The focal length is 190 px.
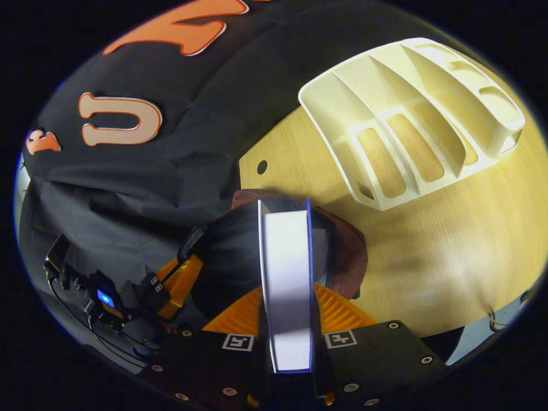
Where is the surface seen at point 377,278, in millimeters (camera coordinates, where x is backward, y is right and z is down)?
(-276, 188, 153)

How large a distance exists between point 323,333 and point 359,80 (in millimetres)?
380

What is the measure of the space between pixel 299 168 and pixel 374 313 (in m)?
0.437

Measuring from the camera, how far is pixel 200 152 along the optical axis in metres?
0.623

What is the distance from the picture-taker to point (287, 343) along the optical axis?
0.097m

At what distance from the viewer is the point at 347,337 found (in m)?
0.057

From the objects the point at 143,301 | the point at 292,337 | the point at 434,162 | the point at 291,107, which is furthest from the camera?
the point at 291,107

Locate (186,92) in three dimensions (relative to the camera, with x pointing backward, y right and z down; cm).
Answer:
(-33.6, -22.1, -31.7)

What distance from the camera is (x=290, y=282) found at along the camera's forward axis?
108 mm

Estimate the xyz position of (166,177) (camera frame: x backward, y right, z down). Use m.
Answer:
(-0.567, -0.378, -0.114)

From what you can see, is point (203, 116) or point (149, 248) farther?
point (149, 248)

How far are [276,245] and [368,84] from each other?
34.4 cm

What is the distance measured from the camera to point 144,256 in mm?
652

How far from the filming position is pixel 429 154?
22.9cm

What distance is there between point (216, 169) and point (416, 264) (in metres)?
0.683

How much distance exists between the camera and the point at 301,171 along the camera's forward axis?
0.481 metres

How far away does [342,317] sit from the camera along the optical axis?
0.081 metres

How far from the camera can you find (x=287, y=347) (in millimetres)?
95

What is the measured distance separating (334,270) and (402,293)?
0.480 feet

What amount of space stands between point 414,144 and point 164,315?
511mm

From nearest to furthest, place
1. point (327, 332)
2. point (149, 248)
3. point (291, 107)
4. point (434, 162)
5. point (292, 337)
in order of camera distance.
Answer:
point (327, 332)
point (292, 337)
point (434, 162)
point (291, 107)
point (149, 248)

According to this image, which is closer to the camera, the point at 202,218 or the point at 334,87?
the point at 334,87
